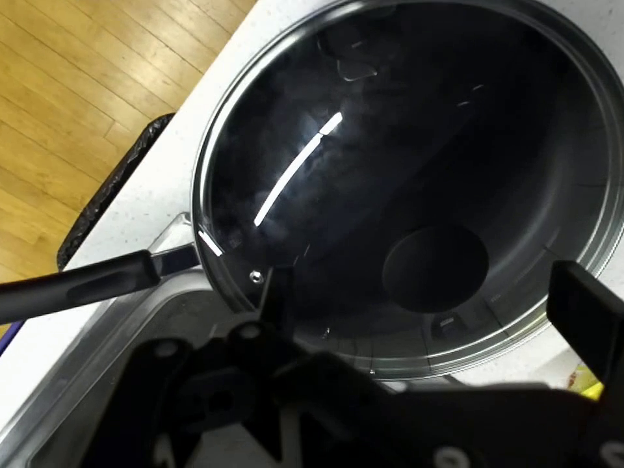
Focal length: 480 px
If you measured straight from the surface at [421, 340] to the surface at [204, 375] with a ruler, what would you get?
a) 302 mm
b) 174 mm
a
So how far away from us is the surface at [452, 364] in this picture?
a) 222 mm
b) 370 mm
b
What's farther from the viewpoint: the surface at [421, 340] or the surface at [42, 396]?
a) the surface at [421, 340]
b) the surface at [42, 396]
b
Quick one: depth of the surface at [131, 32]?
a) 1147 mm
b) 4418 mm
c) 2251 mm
a
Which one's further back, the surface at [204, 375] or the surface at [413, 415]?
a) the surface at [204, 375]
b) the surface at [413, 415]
a
